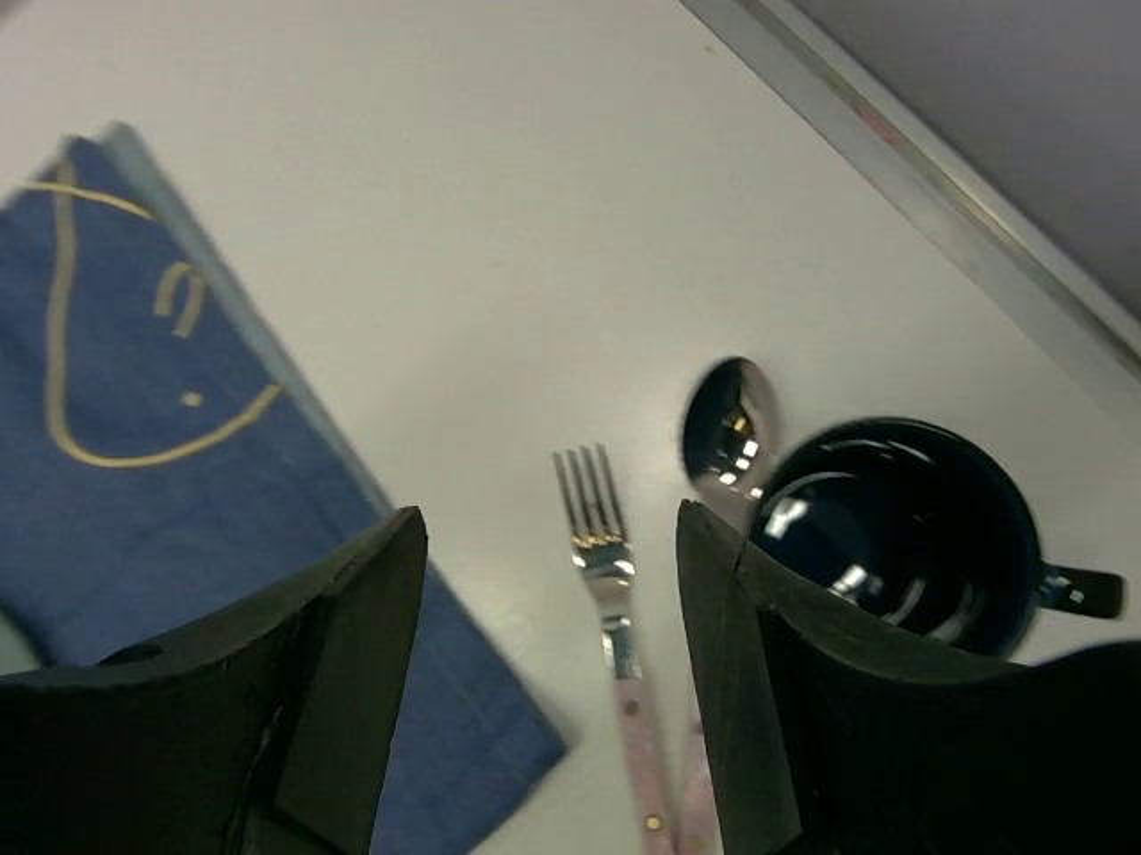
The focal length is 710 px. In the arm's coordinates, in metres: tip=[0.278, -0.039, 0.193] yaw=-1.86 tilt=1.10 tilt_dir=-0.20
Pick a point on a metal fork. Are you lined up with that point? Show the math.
Metal fork: pixel (605, 554)
Where the gripper would land if lowered vertically: (630, 559)
Offset right in the picture ≈ -0.010 m
Offset up in the picture ≈ 0.002 m
Picture right, in the arm's axes = (cos(yaw), sin(yaw)) = (cos(-1.86), sin(-1.86)) = (-0.285, -0.958)
Picture up, in the arm's axes = (-sin(yaw), cos(yaw)) = (0.958, -0.285)
Move = offset right · picture right + offset up · picture up = -0.010 · (-0.285, -0.958) + 0.002 · (0.958, -0.285) = (0.005, 0.009) m
Target = tip + move = (0.278, -0.039) + (0.005, 0.009) = (0.283, -0.030) m
Length of the move = √(0.005² + 0.009²) = 0.010 m
Lined up (within 0.02 m)? 0.010 < 0.02, so yes
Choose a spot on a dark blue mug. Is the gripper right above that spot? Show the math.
Dark blue mug: pixel (899, 535)
Where the gripper would land if lowered vertically: (630, 559)
Offset right in the picture ≈ 0.112 m
Offset up in the picture ≈ 0.007 m
Picture right, in the arm's axes = (cos(yaw), sin(yaw)) = (cos(-1.86), sin(-1.86)) = (-0.285, -0.958)
Picture up, in the arm's axes = (-sin(yaw), cos(yaw)) = (0.958, -0.285)
Move = offset right · picture right + offset up · picture up = 0.112 · (-0.285, -0.958) + 0.007 · (0.958, -0.285) = (-0.025, -0.109) m
Target = tip + move = (0.278, -0.039) + (-0.025, -0.109) = (0.253, -0.148) m
Length of the move = √((-0.025)² + (-0.109)²) = 0.112 m
Lined up (within 0.02 m)? 0.112 ≥ 0.02, so no
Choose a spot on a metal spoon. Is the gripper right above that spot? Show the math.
Metal spoon: pixel (733, 424)
Where the gripper would land if lowered vertically: (630, 559)
Offset right in the picture ≈ 0.047 m
Offset up in the picture ≈ 0.053 m
Picture right, in the arm's axes = (cos(yaw), sin(yaw)) = (cos(-1.86), sin(-1.86)) = (-0.285, -0.958)
Picture up, in the arm's axes = (-sin(yaw), cos(yaw)) = (0.958, -0.285)
Move = offset right · picture right + offset up · picture up = 0.047 · (-0.285, -0.958) + 0.053 · (0.958, -0.285) = (0.037, -0.060) m
Target = tip + move = (0.278, -0.039) + (0.037, -0.060) = (0.315, -0.099) m
Length of the move = √(0.037² + (-0.060)²) = 0.070 m
Lined up (within 0.02 m)? 0.070 ≥ 0.02, so no
